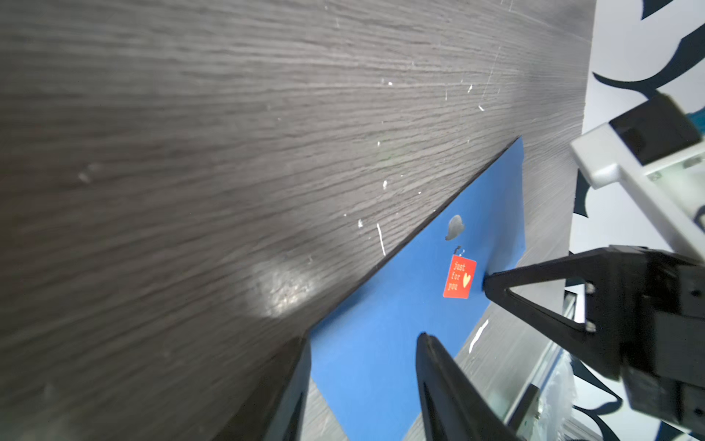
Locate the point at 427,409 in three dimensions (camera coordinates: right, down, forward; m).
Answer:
(0.025, 0.064, 0.086)

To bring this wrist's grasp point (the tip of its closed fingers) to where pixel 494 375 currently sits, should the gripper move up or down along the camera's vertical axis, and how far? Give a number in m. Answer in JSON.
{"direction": "down", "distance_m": 0.097}

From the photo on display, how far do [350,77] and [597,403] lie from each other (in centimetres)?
72.9

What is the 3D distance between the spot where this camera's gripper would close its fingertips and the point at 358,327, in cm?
1.8

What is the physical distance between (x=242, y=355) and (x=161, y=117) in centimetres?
7.0

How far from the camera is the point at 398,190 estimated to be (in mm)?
117

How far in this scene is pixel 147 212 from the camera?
62 mm

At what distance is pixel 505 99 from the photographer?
175 millimetres

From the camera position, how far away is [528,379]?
32.5cm

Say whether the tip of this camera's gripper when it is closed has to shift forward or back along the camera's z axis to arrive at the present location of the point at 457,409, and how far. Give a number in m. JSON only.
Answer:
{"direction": "back", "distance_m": 0.033}

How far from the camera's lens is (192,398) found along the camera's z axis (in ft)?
0.24

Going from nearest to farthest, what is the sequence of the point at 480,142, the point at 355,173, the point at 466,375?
the point at 355,173, the point at 480,142, the point at 466,375

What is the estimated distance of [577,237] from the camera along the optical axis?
0.43 meters

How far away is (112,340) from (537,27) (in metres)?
0.29

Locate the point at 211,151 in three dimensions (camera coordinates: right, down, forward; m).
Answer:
(-0.040, -0.016, 0.068)

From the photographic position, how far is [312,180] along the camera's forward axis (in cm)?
8.9

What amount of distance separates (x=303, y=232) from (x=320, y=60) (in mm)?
56

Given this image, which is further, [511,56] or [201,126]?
[511,56]

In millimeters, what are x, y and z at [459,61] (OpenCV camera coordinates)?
(55, -77, 134)

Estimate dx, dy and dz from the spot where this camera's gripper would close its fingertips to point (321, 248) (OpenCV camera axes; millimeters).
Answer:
(-14, -38, 0)

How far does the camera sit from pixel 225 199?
0.236 ft

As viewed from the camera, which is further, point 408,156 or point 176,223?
point 408,156

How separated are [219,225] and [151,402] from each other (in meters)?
0.05

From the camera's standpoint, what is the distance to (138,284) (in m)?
0.06

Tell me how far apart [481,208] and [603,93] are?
0.37 meters

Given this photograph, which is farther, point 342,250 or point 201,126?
point 342,250

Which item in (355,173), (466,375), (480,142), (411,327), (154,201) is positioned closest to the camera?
(154,201)
